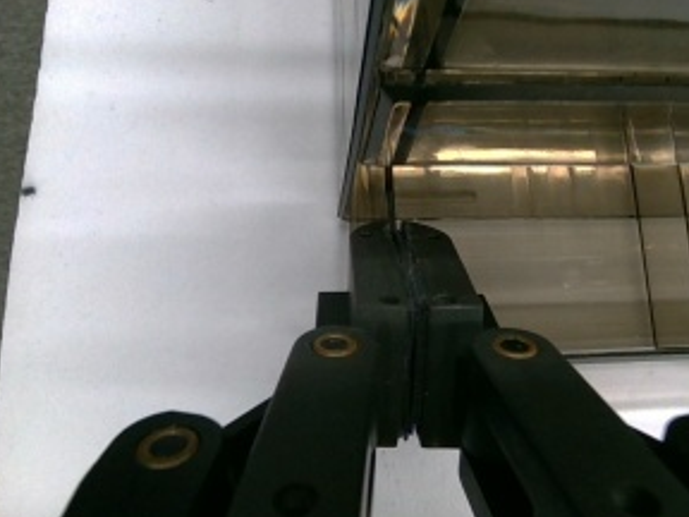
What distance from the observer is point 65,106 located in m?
0.140

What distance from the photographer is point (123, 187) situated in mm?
137

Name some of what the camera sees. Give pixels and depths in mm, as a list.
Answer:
- box (620,216): 133 mm

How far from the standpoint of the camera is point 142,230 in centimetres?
13.5

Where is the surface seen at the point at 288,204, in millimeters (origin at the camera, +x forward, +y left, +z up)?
(138, 15, 14)

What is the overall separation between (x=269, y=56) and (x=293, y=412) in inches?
4.47

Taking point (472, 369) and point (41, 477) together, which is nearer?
point (472, 369)

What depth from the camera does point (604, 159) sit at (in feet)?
0.451

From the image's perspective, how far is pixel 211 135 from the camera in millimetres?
140

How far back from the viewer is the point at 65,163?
0.137 meters

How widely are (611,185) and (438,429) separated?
0.092 meters

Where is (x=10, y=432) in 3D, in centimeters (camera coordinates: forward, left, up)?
(12.5, 7.9, -4.1)

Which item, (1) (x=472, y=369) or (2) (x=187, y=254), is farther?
(2) (x=187, y=254)

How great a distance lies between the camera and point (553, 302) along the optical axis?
0.127m

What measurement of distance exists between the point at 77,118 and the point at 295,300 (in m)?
0.075

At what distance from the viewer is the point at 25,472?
4.87 inches

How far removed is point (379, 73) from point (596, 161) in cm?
9.7
